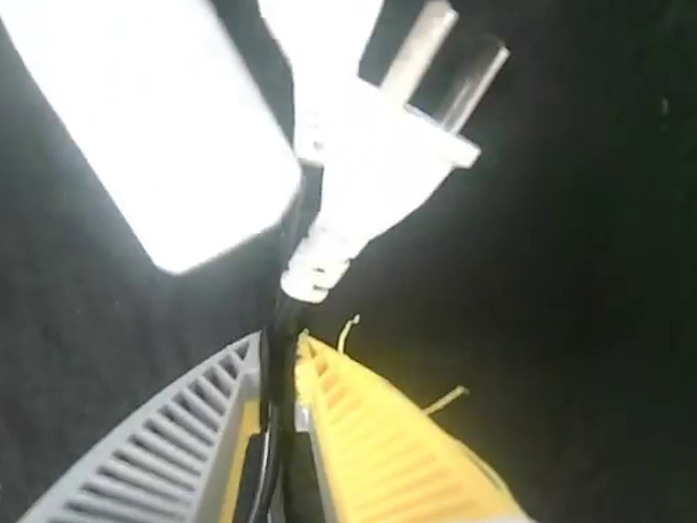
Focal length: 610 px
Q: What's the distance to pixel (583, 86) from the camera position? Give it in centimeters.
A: around 10.0 cm
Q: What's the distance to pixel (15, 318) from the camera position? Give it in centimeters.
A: around 10.9 cm
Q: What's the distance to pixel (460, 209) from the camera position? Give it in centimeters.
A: around 10.6 cm
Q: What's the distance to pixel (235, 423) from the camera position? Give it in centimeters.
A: around 10.3 cm
